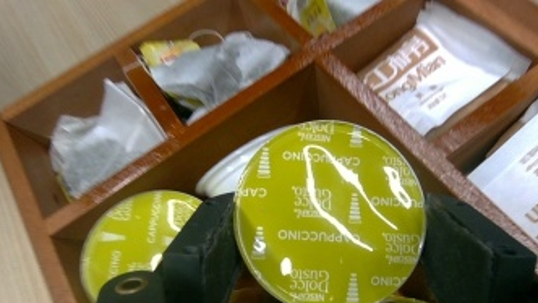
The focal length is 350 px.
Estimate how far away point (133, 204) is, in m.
0.133
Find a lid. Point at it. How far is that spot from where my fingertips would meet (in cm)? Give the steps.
Where the fingertips would meet: at (327, 214), depth ≈ 11.2 cm
Lid: at (329, 221), depth ≈ 8.5 cm
Forward = object depth − fingertip depth = 8.5 − 11.2 = -2.7 cm
Right of the fingertips ≈ -0.1 cm
Down from the fingertips ≈ 0.0 cm
Distance = √(forward² + right² + down²) = √((-2.7)² + (-0.1)² + 0.0²) = 2.7 cm
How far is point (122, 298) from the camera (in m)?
0.060
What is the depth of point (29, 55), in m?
0.235
